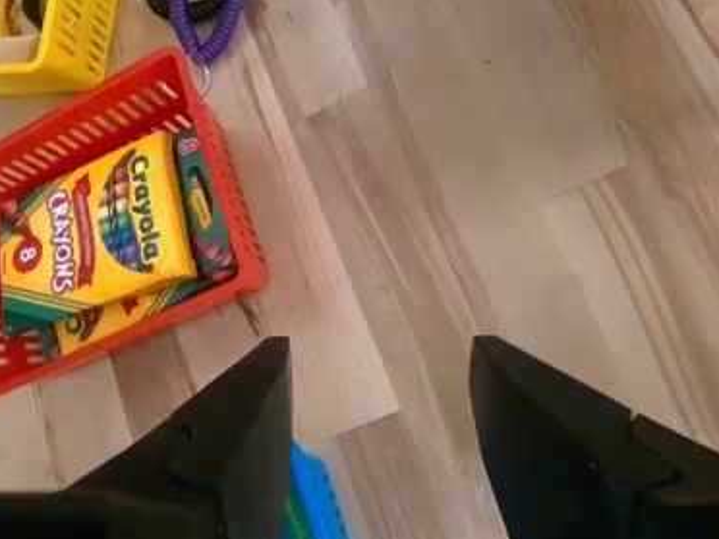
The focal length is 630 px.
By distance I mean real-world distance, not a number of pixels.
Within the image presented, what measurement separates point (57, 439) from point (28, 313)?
7.7cm

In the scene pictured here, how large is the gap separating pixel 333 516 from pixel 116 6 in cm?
29.9

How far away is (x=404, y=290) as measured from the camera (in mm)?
281

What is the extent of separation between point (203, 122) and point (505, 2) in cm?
14.8

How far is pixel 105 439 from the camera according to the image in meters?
0.313

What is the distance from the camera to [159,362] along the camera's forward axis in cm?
31.0

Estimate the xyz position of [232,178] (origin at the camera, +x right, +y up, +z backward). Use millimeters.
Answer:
(-59, 42, -289)

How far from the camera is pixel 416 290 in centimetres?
27.9

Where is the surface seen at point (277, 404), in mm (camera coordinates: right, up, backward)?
(-11, -18, -85)

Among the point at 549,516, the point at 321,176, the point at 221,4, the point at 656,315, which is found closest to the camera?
the point at 549,516

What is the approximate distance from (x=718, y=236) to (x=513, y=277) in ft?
0.259

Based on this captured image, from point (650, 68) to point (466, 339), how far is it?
0.449 feet

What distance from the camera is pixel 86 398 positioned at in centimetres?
31.9

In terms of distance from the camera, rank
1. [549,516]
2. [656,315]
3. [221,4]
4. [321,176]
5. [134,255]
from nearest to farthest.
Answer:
[549,516] → [656,315] → [134,255] → [321,176] → [221,4]

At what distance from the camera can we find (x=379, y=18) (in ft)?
0.994

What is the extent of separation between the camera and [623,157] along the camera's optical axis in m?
0.263

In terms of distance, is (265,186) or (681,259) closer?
(681,259)

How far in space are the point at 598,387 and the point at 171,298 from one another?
0.605 feet

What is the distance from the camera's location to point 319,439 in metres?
0.282

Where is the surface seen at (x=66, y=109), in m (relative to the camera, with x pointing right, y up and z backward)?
(-0.133, 0.073, -0.277)

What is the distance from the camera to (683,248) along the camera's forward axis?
251 mm

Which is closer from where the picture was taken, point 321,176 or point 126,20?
point 321,176

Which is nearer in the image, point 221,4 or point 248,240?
point 248,240
